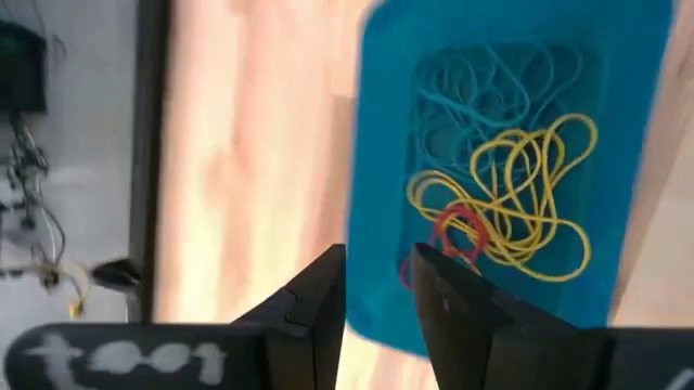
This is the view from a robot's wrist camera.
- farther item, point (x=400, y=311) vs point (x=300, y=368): point (x=400, y=311)
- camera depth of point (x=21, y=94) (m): 2.03
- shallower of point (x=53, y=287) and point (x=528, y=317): point (x=528, y=317)
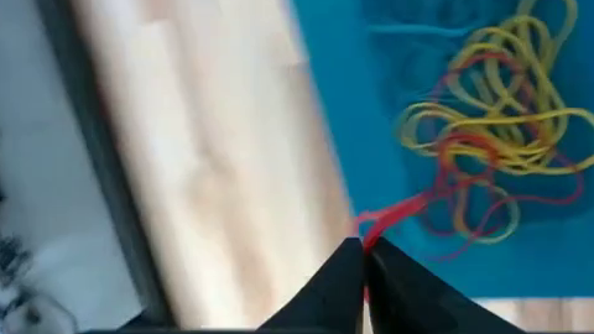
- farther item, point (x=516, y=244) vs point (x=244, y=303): point (x=244, y=303)
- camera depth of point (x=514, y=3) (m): 0.20
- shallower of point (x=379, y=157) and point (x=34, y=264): point (x=379, y=157)
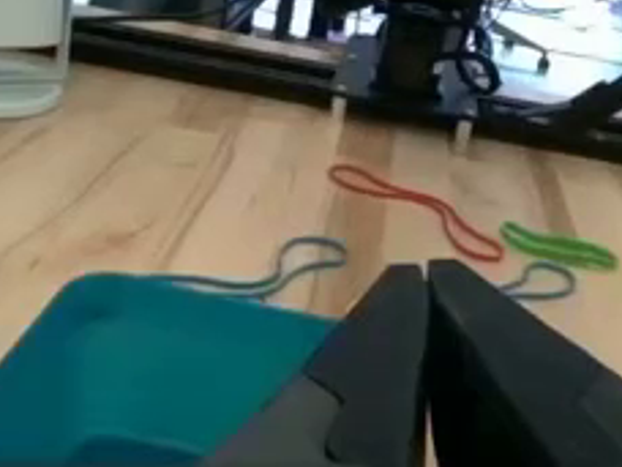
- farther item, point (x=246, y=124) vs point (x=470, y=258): point (x=246, y=124)
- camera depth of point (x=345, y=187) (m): 0.61
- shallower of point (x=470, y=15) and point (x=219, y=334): point (x=219, y=334)
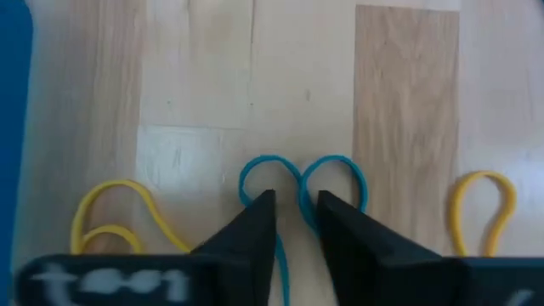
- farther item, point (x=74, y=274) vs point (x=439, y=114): point (x=439, y=114)
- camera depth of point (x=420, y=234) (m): 0.11
